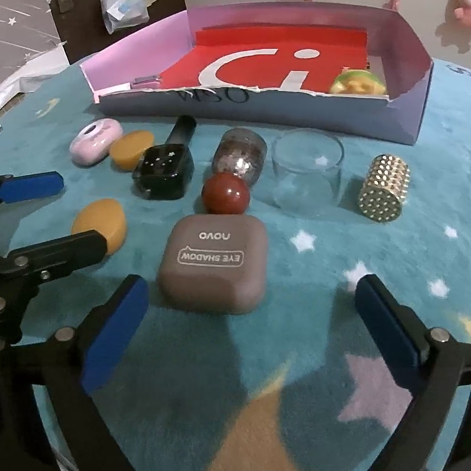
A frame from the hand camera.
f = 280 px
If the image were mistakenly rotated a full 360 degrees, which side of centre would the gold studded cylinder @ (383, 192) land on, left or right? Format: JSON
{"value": "right"}

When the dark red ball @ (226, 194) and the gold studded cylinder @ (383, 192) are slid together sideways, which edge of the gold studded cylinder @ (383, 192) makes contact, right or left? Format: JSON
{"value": "left"}

